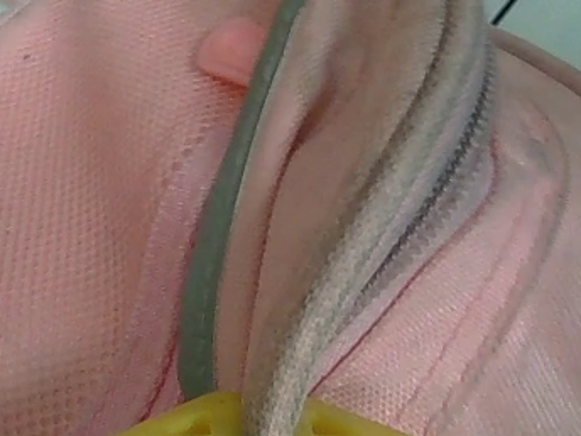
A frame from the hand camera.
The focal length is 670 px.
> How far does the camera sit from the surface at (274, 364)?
7.7 cm
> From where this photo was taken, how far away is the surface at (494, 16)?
38.0 cm
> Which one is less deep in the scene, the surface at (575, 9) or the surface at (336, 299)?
The surface at (336, 299)
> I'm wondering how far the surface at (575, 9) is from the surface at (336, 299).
37.8 cm
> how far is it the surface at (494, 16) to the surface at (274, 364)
35.0 cm
